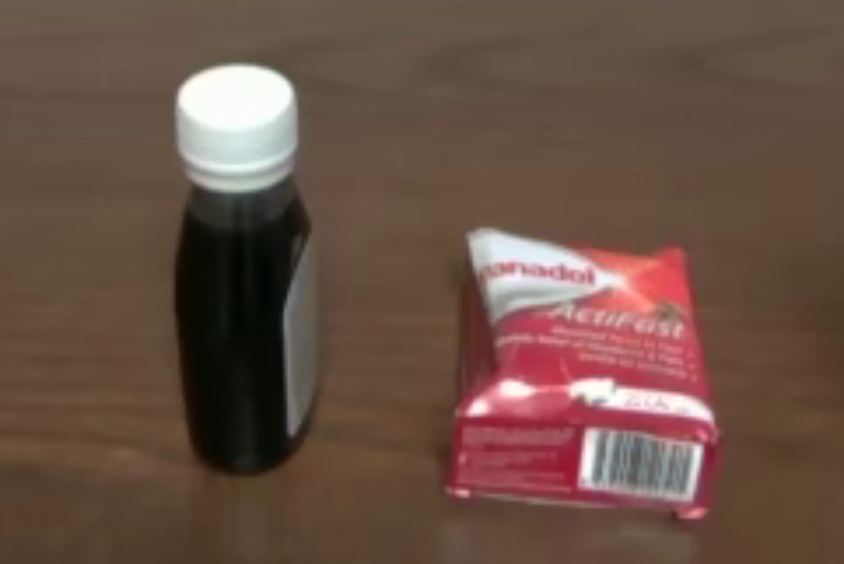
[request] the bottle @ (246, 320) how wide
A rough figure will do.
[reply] Just about 0.04 m.
